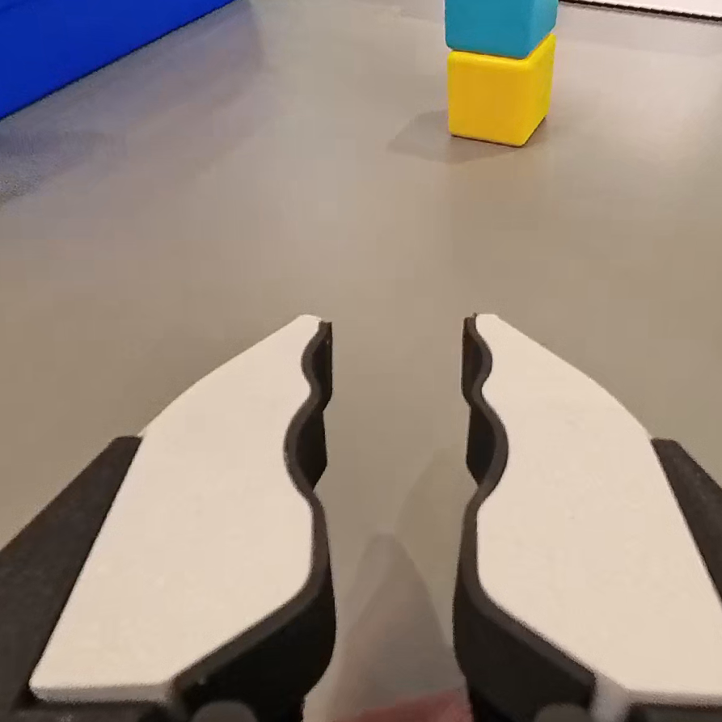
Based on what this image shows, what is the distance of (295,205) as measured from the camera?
0.305m

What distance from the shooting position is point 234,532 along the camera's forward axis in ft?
0.260

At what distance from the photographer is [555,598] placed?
69 mm

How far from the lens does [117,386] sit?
0.233 meters

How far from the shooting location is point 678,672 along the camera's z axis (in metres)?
0.061

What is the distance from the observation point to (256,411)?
0.324ft

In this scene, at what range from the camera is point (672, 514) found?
0.258ft

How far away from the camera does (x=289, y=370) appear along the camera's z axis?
0.108 meters

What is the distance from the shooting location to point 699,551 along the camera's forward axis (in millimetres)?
74
